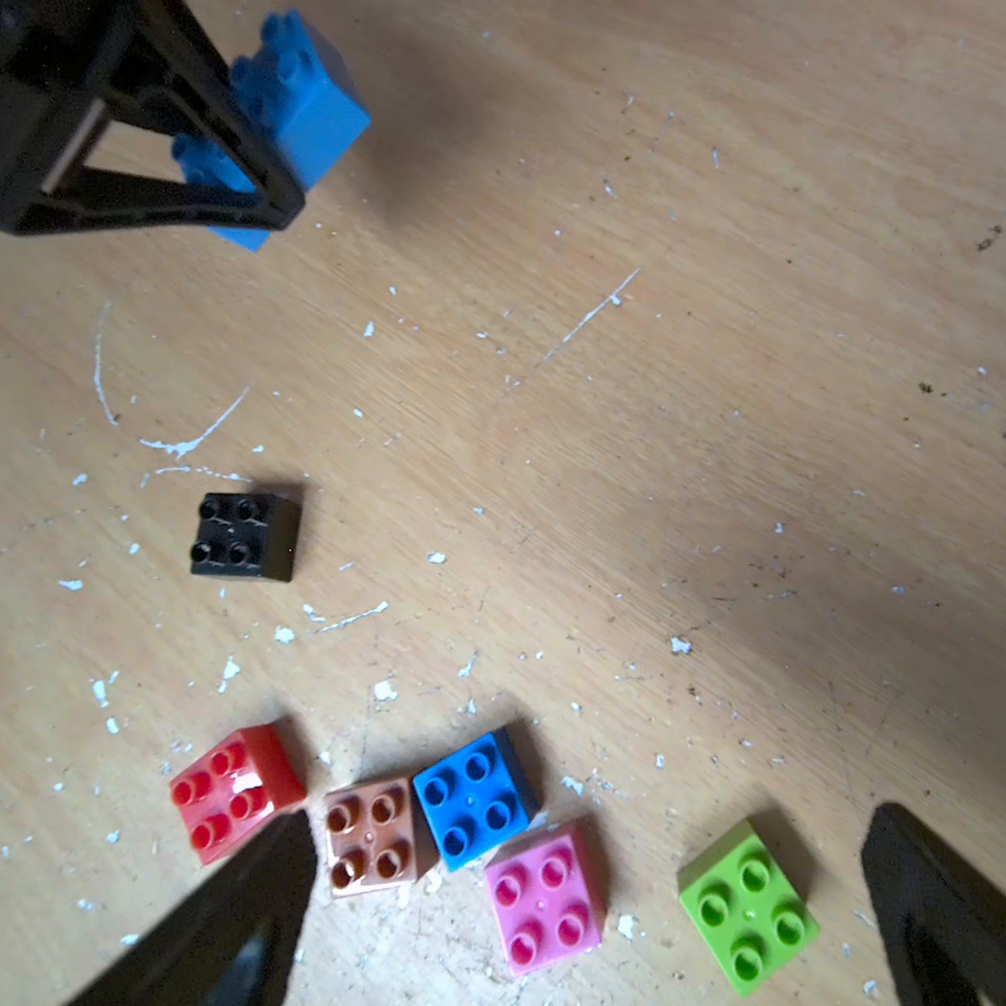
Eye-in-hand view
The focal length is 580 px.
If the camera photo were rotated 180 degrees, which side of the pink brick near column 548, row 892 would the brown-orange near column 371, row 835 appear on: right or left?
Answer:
right
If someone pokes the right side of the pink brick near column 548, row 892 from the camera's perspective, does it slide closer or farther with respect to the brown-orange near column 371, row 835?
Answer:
closer
